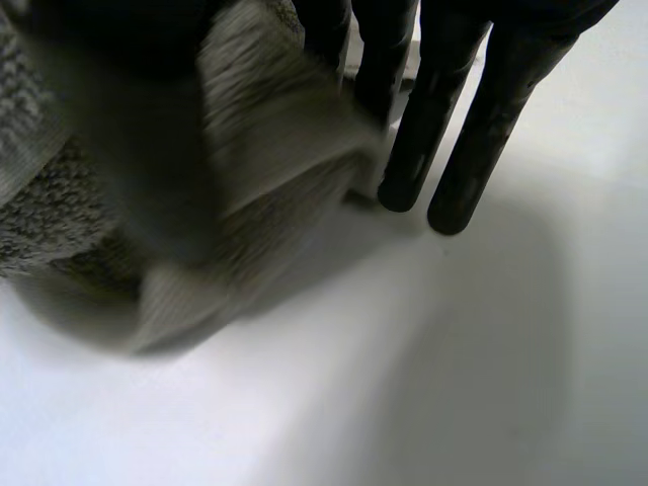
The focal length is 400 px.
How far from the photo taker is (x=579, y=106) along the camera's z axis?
206 millimetres

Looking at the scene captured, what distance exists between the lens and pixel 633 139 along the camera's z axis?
18.5 centimetres

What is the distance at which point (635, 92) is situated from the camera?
212 mm

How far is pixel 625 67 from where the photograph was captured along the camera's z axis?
23.1cm

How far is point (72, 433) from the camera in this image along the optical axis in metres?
0.14

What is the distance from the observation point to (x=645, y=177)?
166mm
